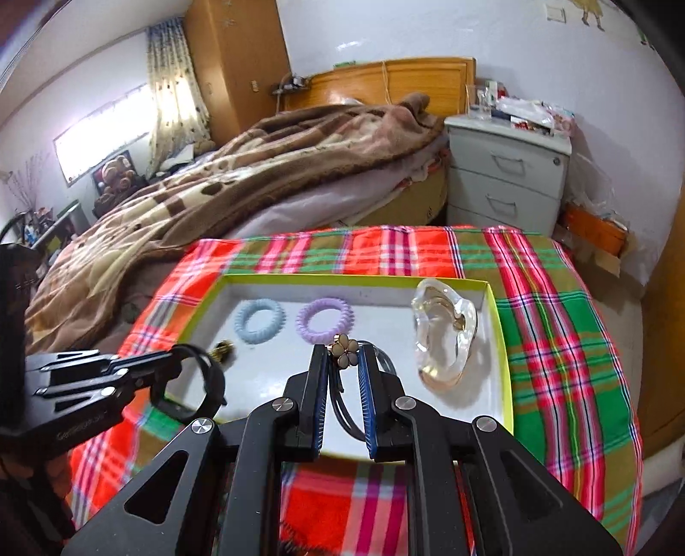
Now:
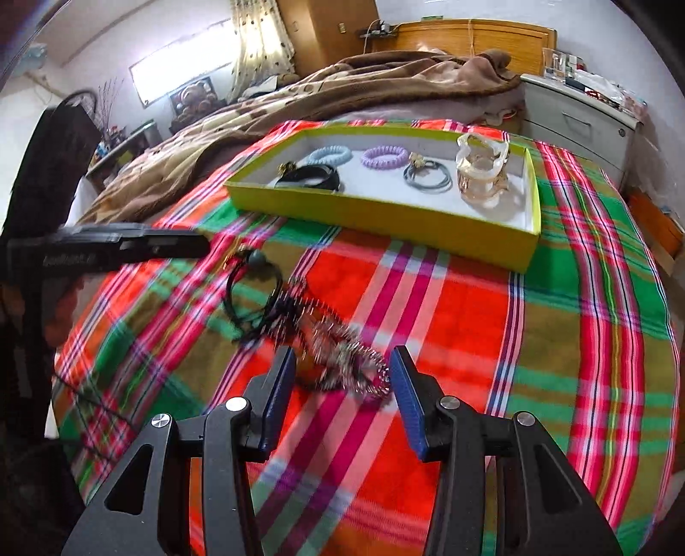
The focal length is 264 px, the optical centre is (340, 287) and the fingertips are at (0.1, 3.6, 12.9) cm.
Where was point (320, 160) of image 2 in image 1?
[250, 326]
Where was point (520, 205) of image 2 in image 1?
[484, 366]
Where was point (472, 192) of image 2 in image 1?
[435, 381]
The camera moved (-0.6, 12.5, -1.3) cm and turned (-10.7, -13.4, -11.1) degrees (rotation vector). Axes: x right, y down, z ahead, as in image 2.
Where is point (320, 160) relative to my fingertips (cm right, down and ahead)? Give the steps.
Match in image 1: (250, 326)
Lens distortion: too large to triangulate
Estimated depth ≈ 29.1 cm
Right of the camera ≈ -2.4 cm
Down from the camera ≈ -15.3 cm
From the fingertips = (right, down, depth) − fingertips = (-2.4, -15.3, 29.1) − (0.1, 3.6, 12.9) = (-2.5, -18.9, 16.2) cm
Between the fingers? no
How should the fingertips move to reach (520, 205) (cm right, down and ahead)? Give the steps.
Match in image 1: (484, 366)
Lens distortion: too large to triangulate
Estimated depth ≈ 17.6 cm
Right of the camera ≈ 15.1 cm
Down from the camera ≈ -6.8 cm
From the fingertips = (right, down, depth) − fingertips = (15.1, -6.8, 17.6) − (0.1, 3.6, 12.9) = (15.0, -10.4, 4.7) cm
Between the fingers? no
